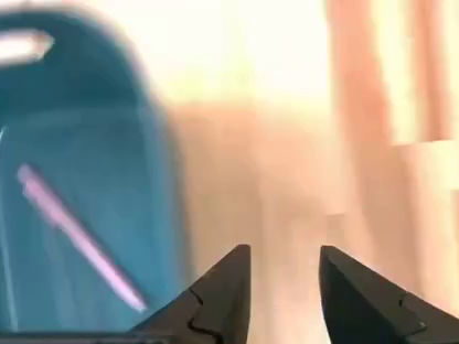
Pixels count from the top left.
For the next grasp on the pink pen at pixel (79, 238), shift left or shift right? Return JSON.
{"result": "left"}
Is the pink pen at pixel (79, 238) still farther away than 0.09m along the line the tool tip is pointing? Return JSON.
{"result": true}
